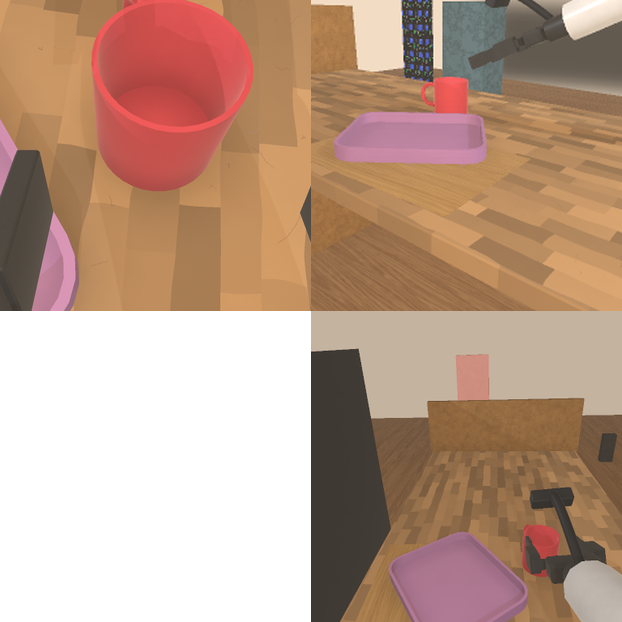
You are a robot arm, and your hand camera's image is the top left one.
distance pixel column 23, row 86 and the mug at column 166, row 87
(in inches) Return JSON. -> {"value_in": 3.9}
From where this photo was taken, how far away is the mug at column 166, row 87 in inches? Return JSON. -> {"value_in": 11.2}
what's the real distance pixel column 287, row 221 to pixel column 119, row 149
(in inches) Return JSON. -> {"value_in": 4.7}
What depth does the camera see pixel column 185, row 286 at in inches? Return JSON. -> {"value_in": 9.3}
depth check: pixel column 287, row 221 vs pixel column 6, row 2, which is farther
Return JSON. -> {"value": "pixel column 6, row 2"}
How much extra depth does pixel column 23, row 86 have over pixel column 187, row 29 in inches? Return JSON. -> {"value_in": 1.9}
